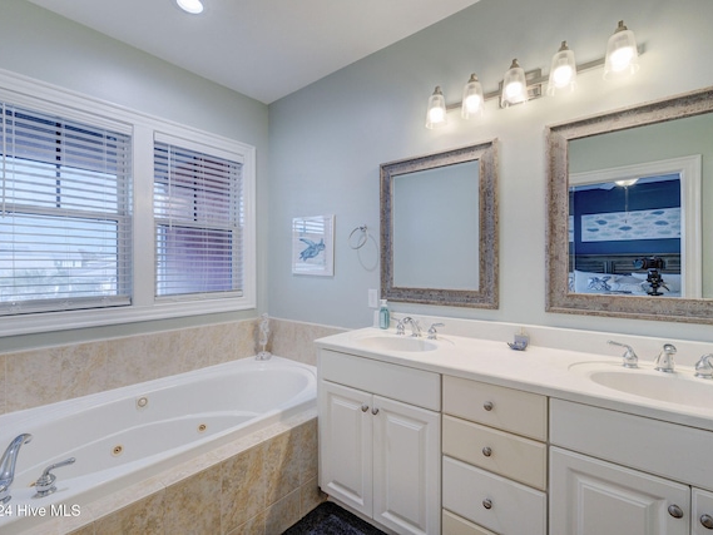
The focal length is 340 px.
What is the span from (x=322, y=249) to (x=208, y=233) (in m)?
0.91

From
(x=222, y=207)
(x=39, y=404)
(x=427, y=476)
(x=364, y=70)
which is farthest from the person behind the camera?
(x=222, y=207)

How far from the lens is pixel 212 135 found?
2571mm

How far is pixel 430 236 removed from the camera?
6.39 feet

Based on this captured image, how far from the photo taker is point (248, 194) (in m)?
2.81

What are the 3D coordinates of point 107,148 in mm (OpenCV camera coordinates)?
(-1517, -728, 2105)

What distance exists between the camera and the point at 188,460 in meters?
1.45

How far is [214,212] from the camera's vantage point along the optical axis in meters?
2.66

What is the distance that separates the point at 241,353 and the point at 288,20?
2309 millimetres

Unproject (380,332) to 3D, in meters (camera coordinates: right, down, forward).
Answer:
(0.14, 0.38, 1.98)

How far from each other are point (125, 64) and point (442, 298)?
2.43 meters

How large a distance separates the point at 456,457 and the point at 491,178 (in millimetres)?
1297

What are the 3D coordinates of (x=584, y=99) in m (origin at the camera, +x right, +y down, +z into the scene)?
(1.01, -0.74, 1.45)

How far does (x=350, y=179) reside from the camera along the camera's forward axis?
233 cm

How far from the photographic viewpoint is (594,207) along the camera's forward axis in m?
1.44

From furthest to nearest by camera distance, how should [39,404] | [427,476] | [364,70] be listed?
[364,70], [39,404], [427,476]

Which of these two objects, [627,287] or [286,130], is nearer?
[627,287]

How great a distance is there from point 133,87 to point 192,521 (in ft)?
7.99

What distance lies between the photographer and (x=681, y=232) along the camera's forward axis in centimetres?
126

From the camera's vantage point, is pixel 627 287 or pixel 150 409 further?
pixel 150 409

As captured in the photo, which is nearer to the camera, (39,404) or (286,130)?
(39,404)

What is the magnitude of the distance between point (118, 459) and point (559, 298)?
248 cm

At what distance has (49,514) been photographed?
1137 mm
